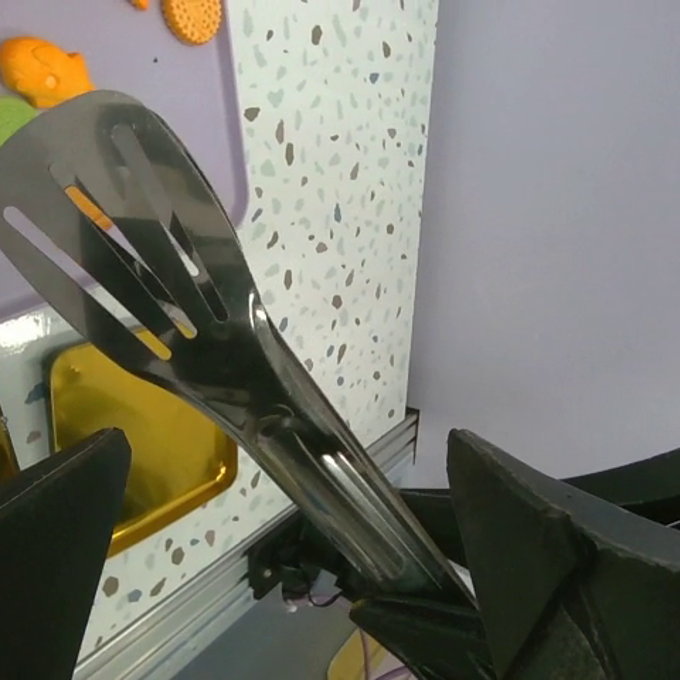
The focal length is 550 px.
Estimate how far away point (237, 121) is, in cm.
43.8
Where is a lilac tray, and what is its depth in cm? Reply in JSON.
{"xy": [133, 57], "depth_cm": 36.3}
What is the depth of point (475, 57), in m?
0.706
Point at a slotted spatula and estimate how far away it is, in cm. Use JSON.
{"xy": [174, 269], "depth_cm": 12.6}
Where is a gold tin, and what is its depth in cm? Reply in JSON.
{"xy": [184, 459], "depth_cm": 48.5}
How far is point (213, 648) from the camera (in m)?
0.570
